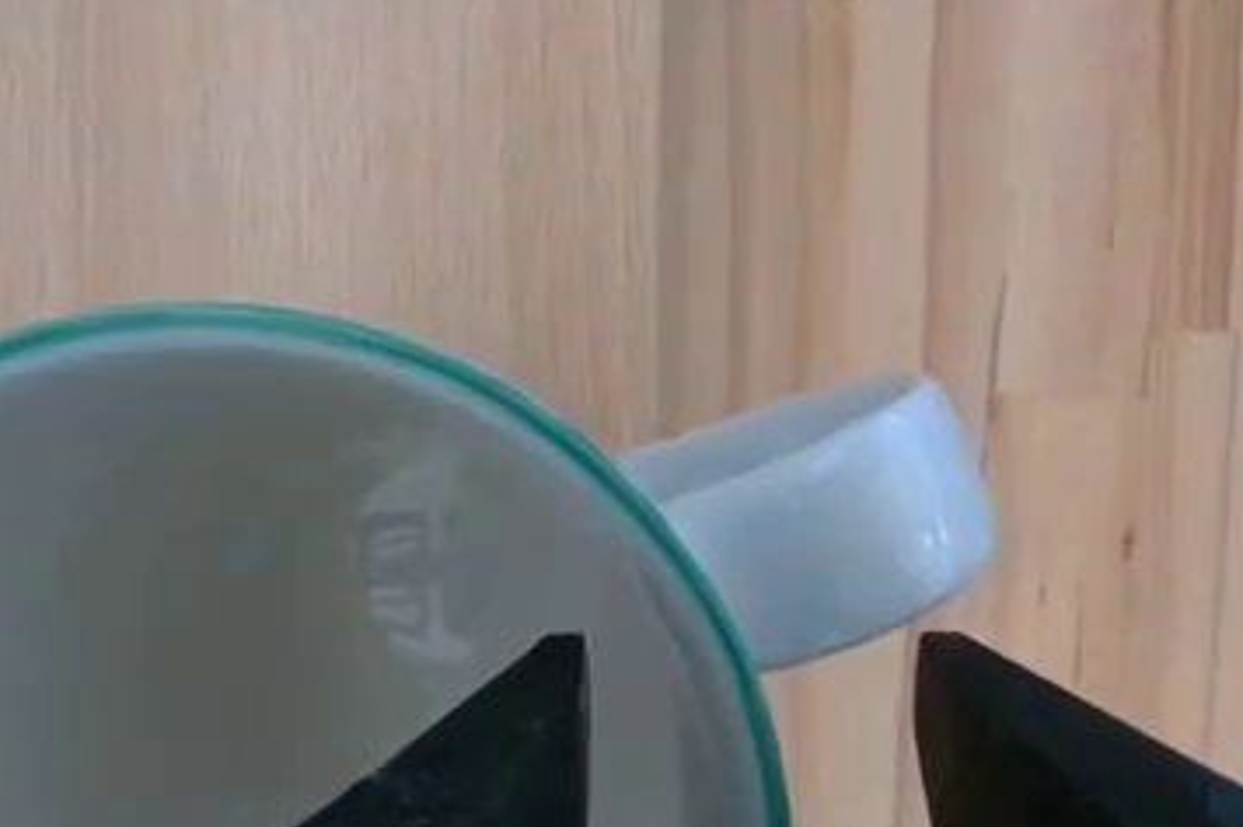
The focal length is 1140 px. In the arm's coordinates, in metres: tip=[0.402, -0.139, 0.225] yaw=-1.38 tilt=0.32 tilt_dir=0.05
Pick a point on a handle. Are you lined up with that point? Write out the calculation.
Handle: pixel (818, 493)
Going straight down, the gripper lands at: (746, 654)
Offset right in the picture: about 0.008 m
Offset up in the picture: about 0.018 m
Picture right, in the arm's axes = (cos(yaw), sin(yaw)) = (cos(-1.38), sin(-1.38)) = (0.190, -0.982)
Picture up, in the arm's axes = (-sin(yaw), cos(yaw)) = (0.982, 0.190)
Move = offset right * picture right + offset up * picture up = 0.008 * (0.190, -0.982) + 0.018 * (0.982, 0.190) = (0.019, -0.004) m
Goal = tip + move = (0.402, -0.139) + (0.019, -0.004) = (0.421, -0.143) m
Distance to move = sqrt(0.019^2 + (-0.004)^2) = 0.019 m
Lined up (within 0.02 m)? 0.019 < 0.02, so yes
